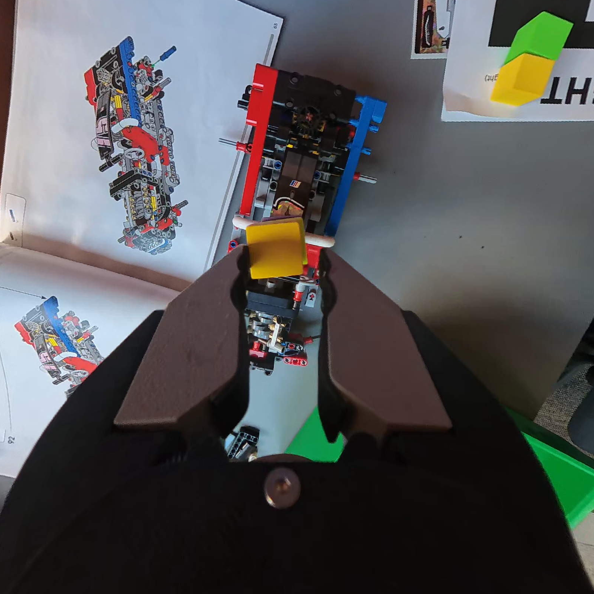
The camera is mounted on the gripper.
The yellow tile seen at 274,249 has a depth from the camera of 140 millimeters.
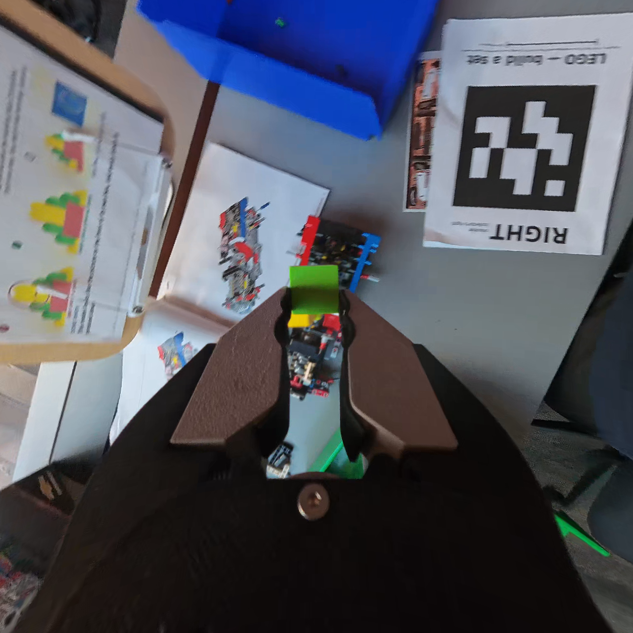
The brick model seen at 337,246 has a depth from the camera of 328 millimeters.
